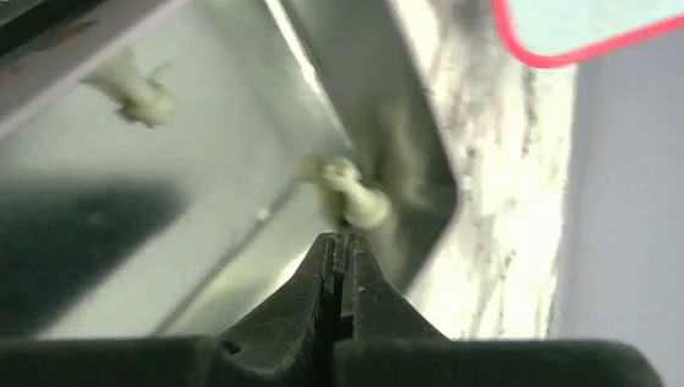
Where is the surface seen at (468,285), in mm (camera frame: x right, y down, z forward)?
(73, 53, 306)

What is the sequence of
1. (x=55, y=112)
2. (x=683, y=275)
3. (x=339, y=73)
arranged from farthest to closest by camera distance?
(x=683, y=275)
(x=339, y=73)
(x=55, y=112)

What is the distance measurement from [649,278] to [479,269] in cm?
15.8

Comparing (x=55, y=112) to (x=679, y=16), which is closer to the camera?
(x=55, y=112)

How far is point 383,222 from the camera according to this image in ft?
0.676

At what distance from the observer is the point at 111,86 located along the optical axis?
139mm

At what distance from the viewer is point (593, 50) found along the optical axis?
238 millimetres

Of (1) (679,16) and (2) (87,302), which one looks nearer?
(2) (87,302)

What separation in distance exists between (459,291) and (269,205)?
0.505 ft

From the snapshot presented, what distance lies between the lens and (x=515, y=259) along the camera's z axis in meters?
0.347

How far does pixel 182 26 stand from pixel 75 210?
0.194ft

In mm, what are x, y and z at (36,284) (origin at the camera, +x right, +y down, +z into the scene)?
(-77, 23, 138)

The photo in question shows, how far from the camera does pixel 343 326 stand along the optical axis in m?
0.083

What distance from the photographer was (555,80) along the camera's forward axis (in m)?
0.352

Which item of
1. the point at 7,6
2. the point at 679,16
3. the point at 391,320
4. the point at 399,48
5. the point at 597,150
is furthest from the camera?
the point at 597,150

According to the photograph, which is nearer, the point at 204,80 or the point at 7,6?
the point at 7,6

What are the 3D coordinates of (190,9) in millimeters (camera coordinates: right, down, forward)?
(-44, -54, 156)

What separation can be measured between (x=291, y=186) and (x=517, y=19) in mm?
128

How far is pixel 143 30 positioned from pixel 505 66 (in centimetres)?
24.4

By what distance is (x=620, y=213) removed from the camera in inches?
15.24

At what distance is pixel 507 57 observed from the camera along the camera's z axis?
0.300m

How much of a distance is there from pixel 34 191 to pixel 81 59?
0.178 feet

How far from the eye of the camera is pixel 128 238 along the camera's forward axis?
15.3cm
